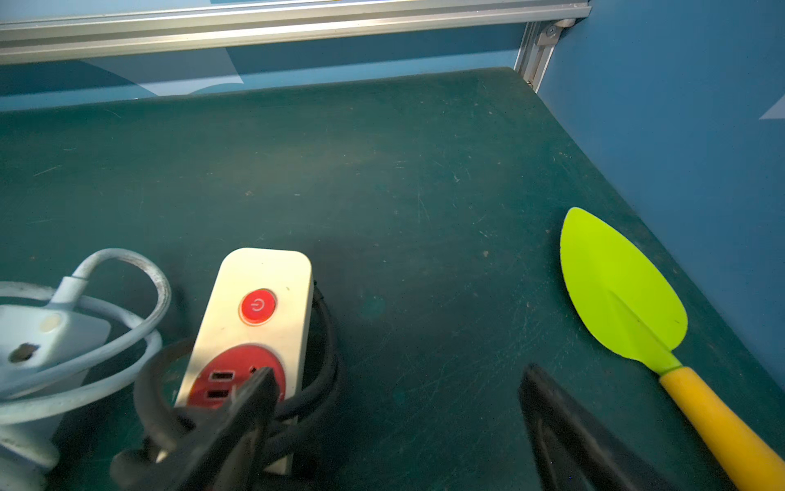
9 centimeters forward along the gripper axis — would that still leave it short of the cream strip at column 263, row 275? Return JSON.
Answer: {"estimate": false}
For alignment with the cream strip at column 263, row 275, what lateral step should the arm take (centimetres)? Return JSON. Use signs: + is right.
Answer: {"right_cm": -6.7}
